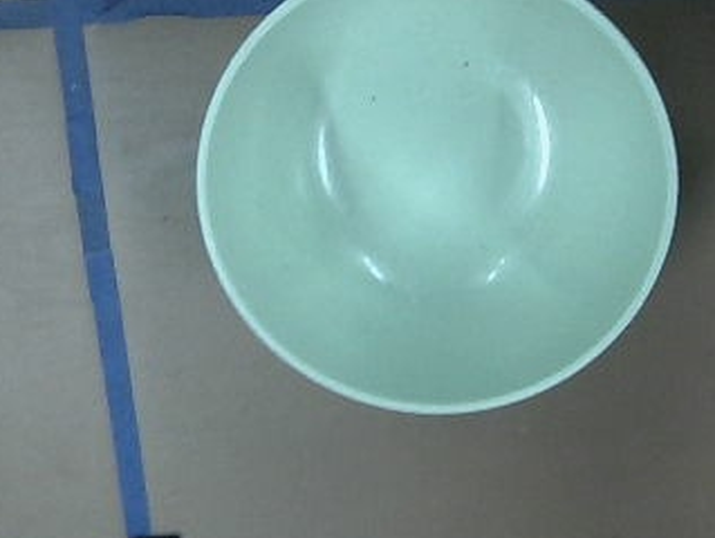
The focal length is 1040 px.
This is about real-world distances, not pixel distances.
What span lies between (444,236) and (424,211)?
11mm

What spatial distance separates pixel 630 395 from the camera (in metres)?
0.368

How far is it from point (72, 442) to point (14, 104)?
0.128m

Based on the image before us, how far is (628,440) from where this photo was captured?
0.374 metres

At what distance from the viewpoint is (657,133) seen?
0.909 ft

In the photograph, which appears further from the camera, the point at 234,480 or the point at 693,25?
the point at 234,480

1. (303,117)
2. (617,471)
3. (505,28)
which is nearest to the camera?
(505,28)

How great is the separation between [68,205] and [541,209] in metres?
0.162

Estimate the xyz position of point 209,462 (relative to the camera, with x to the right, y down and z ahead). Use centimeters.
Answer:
(-5.4, 7.1, 39.7)

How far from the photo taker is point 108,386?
1.280 ft

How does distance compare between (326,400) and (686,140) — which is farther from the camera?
(326,400)

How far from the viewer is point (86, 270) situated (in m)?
0.374

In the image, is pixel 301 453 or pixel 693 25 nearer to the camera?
pixel 693 25

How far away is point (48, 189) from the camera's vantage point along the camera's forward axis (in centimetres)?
36.4

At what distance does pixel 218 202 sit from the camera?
11.97 inches

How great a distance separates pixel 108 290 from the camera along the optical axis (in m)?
0.376

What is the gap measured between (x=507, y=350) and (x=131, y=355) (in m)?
0.141

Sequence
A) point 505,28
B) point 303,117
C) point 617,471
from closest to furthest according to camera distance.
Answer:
1. point 505,28
2. point 303,117
3. point 617,471

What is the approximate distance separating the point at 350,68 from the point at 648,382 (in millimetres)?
151

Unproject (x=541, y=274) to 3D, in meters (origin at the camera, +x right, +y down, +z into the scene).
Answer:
(0.059, 0.002, 0.335)

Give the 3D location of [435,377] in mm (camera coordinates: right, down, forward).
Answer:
(24, 33, 324)

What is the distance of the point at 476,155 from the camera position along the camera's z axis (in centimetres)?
33.7

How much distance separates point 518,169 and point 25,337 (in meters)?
0.187
